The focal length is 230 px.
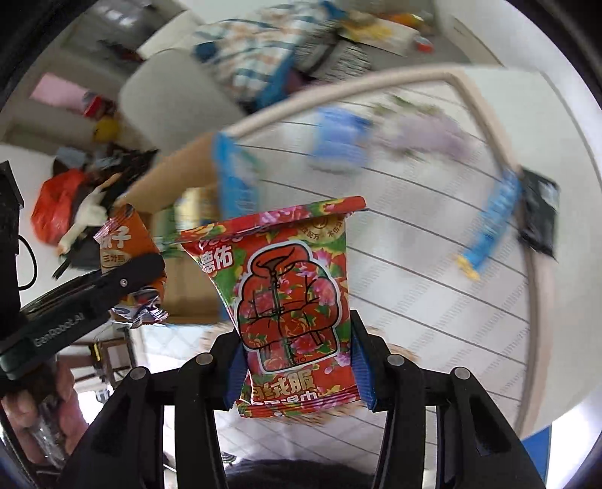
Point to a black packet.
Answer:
[538, 214]

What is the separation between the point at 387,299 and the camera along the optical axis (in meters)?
0.272

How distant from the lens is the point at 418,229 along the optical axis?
26.2 centimetres

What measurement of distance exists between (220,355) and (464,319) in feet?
0.939

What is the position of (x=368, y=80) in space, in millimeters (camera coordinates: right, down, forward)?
(114, -289, 290)

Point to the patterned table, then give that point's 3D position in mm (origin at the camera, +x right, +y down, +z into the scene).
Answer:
(433, 320), at (168, 81, 248)

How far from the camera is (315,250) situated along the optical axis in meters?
0.098

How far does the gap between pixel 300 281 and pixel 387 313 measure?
0.700 ft

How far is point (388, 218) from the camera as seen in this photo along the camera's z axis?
0.278 m

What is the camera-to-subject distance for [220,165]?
23.9cm

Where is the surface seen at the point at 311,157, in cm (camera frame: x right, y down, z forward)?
(1.8, -14.5, 32.2)

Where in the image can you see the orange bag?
(120, 245)

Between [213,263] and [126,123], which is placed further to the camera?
[126,123]

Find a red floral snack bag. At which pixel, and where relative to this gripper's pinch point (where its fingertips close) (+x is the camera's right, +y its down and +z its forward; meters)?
[290, 290], offset (-0.005, -0.022, -0.031)

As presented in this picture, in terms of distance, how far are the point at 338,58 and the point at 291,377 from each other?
3.005 feet

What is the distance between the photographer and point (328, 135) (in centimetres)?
27.5

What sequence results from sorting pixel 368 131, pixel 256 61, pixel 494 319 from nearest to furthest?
pixel 494 319, pixel 368 131, pixel 256 61

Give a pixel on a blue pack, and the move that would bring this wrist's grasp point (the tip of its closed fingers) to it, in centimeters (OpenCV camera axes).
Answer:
(339, 139), offset (5.0, -18.6, 14.1)

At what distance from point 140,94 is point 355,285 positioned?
34.53 inches

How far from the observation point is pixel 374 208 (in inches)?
11.21

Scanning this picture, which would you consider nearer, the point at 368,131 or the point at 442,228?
the point at 442,228

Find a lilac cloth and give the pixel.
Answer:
(433, 135)

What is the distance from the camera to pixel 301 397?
102 millimetres
